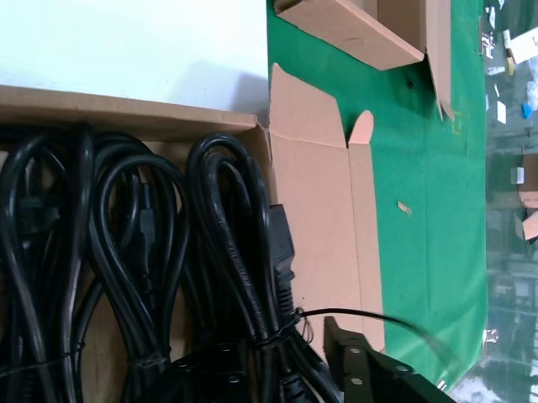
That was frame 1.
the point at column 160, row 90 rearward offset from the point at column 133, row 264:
4 centimeters
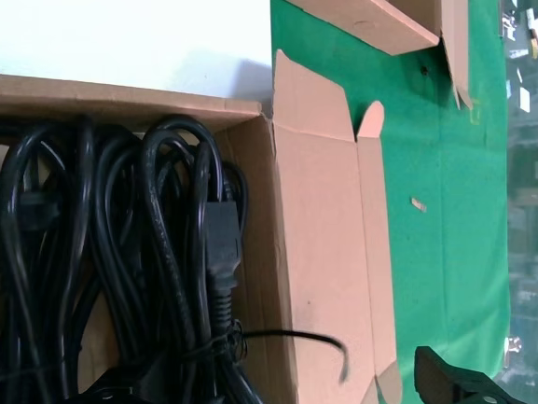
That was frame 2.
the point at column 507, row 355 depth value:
65 centimeters
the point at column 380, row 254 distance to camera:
37 centimeters
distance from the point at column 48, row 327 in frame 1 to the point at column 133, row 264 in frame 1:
4 centimeters
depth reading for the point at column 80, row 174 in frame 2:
13 centimeters
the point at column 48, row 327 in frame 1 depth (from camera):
14 centimeters
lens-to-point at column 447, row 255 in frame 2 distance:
49 centimeters
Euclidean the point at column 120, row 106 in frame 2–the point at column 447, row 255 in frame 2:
47 centimeters
